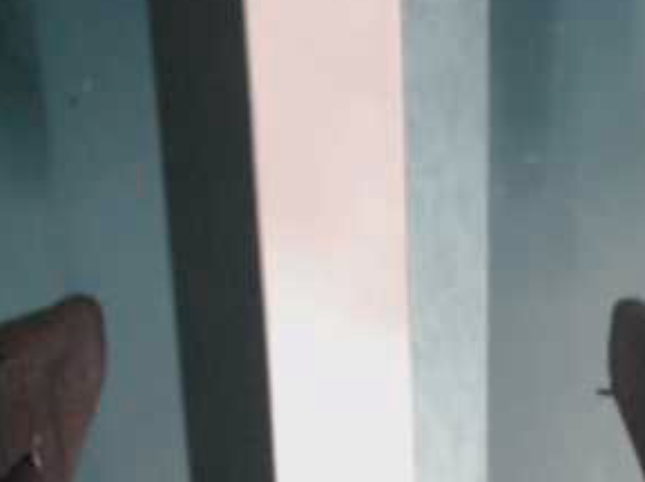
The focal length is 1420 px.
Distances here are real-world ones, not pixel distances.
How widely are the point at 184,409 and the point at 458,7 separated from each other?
0.07m

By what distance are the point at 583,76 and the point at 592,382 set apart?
0.137 feet

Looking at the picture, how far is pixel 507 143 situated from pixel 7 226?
0.217ft

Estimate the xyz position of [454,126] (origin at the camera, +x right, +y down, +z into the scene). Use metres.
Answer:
(0.017, -0.015, 0.181)

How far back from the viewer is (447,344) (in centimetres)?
18.9

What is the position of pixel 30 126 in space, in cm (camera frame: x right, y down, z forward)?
(-3.7, -1.5, 18.3)

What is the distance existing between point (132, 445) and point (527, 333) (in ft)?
0.18

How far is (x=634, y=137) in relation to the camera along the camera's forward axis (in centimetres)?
18.1

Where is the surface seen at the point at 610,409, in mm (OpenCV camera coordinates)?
(39, 23, 191)

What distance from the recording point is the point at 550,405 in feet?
0.63

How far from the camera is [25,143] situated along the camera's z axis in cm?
18.4

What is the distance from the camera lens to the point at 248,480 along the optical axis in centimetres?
19.8

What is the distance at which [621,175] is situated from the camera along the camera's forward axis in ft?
0.60

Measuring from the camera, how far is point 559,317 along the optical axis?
0.19 m

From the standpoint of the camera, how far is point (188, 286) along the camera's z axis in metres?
0.19

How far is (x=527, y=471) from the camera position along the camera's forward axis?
0.640 feet

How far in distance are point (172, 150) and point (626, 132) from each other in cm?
5.8
